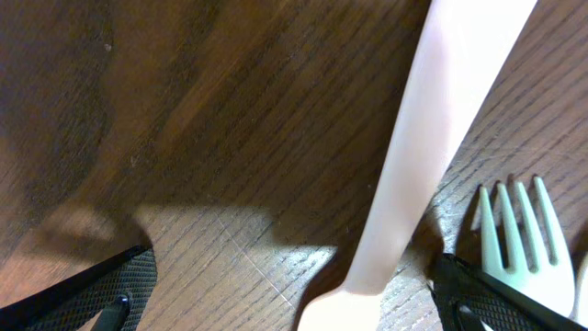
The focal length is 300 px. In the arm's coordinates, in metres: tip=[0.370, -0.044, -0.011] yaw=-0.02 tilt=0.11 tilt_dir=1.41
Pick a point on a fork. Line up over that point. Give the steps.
Fork: at (544, 281)
Spot straight below the gripper: (290, 267)
Error right in the image ~ 0.072 m
Error up in the image ~ 0.005 m (measured parallel to the ground, though from here the point appears below the landing spot)
Image right, in the arm's axes = (cos(yaw), sin(yaw)) = (cos(-0.02), sin(-0.02)) = (1.000, -0.020)
Image up, in the arm's axes = (-sin(yaw), cos(yaw)) = (0.020, 1.000)
Move = error right * image right + error up * image up = 0.072 * (1.000, -0.020) + 0.005 * (0.020, 1.000) = (0.072, 0.004) m
Goal = tip + move = (0.370, -0.044) + (0.072, 0.004) = (0.442, -0.040) m
Length of the move = sqrt(0.072**2 + 0.004**2) = 0.072 m
Lined up to begin with (within 0.02 m)? 0.072 >= 0.02, so no
